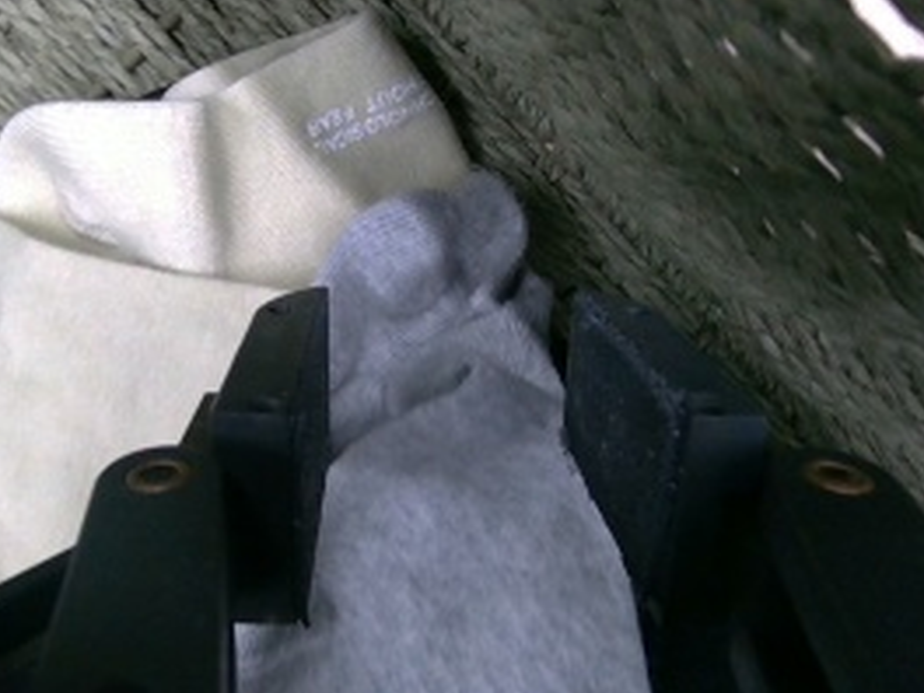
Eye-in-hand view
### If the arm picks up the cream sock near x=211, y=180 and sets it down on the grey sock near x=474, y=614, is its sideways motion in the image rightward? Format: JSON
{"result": "yes"}

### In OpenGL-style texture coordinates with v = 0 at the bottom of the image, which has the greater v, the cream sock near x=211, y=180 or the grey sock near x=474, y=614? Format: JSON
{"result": "the cream sock"}

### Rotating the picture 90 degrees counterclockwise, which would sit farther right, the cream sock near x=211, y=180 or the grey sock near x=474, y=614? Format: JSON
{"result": "the grey sock"}

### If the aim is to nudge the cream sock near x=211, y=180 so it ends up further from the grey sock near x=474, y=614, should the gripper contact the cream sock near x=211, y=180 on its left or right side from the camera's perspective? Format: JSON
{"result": "right"}

